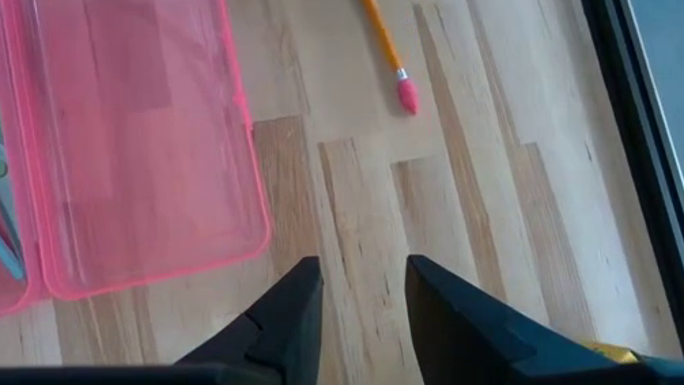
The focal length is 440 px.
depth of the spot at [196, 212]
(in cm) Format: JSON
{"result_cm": 27.8}
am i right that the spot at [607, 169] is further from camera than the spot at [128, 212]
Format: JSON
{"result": true}
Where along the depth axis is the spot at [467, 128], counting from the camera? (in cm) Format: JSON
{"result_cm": 32.4}
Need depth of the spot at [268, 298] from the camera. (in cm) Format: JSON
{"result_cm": 7.9}
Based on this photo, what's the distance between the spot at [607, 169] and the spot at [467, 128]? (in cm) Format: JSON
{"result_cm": 11.6}
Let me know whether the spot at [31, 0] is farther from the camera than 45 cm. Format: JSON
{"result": false}
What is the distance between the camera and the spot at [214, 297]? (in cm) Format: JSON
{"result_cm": 27.2}
